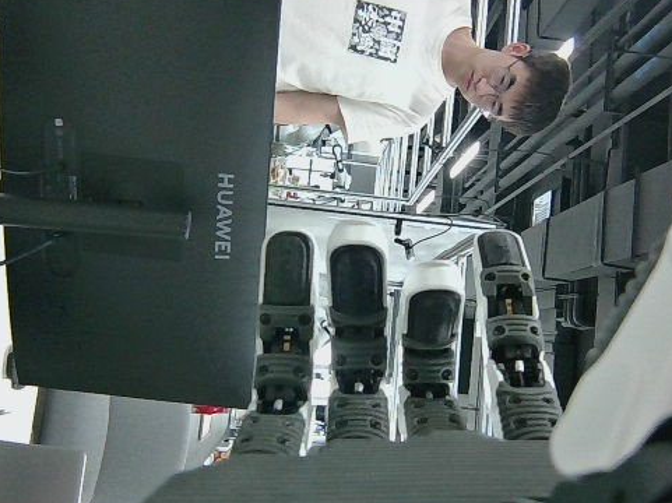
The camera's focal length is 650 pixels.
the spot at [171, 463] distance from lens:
2119 mm
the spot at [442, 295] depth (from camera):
208 mm
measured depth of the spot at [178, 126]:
775 mm
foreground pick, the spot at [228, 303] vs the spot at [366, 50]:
the spot at [228, 303]
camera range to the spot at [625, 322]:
107 mm
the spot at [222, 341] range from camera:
842 mm
